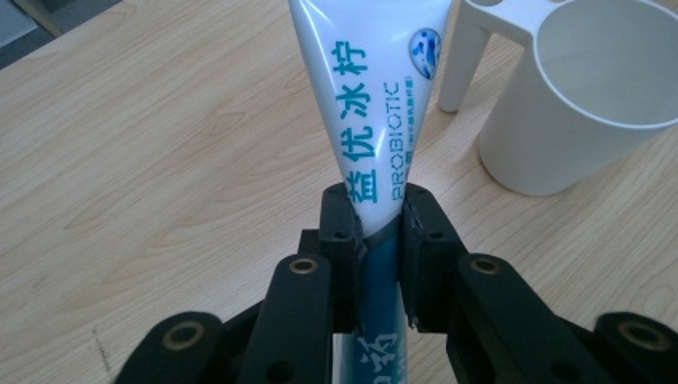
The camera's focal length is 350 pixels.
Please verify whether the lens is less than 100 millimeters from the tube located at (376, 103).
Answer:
Yes
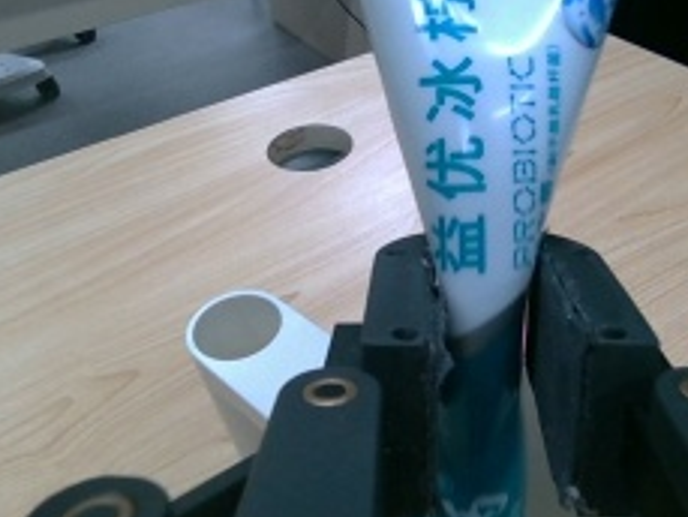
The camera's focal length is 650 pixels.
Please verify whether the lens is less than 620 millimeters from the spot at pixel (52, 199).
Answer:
Yes
